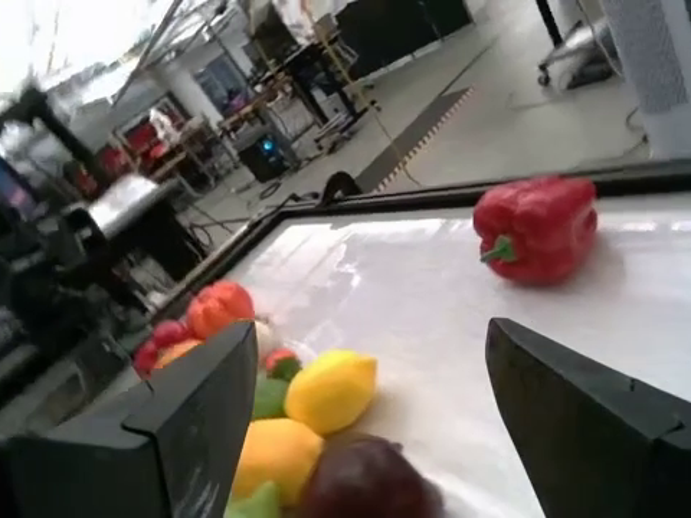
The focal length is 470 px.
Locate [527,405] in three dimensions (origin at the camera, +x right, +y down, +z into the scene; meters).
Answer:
(0.034, 0.028, 0.089)

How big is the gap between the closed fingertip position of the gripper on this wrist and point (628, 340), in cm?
20.9

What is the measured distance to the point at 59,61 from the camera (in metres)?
4.537

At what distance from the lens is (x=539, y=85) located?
3.323 meters

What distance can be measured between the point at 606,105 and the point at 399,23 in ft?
13.130

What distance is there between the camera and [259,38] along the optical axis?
15.959 ft

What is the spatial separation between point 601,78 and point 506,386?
3.337 meters

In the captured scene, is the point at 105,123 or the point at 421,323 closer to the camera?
the point at 421,323

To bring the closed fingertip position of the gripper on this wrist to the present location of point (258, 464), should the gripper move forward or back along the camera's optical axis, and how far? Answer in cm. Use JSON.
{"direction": "forward", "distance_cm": 16.5}

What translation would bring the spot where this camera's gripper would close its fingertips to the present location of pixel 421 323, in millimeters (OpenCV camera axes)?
(53, 32, 266)

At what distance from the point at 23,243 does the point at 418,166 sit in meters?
3.098

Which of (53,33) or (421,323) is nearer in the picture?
(421,323)

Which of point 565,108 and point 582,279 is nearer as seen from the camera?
point 582,279

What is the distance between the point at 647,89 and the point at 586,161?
31.09 inches

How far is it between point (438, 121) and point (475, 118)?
0.520 metres

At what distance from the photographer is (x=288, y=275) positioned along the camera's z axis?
2.051ft

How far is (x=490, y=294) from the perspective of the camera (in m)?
0.356

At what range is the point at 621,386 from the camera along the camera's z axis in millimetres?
73

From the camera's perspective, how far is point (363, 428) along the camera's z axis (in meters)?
0.317

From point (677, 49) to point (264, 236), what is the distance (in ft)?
4.168

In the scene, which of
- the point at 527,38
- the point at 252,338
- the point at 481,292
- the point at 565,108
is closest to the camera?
the point at 252,338

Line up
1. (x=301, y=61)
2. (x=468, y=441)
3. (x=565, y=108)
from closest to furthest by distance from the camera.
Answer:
(x=468, y=441) → (x=565, y=108) → (x=301, y=61)

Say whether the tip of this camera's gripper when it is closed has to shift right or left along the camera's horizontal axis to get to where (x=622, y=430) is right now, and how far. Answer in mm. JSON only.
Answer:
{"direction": "right", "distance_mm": 31}

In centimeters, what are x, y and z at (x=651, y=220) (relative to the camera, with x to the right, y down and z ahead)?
(20.4, -2.5, 31.9)

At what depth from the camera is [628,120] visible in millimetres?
2282

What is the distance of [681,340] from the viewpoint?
23.9 centimetres

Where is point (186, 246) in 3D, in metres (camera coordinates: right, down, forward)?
(-0.499, -0.038, 1.453)
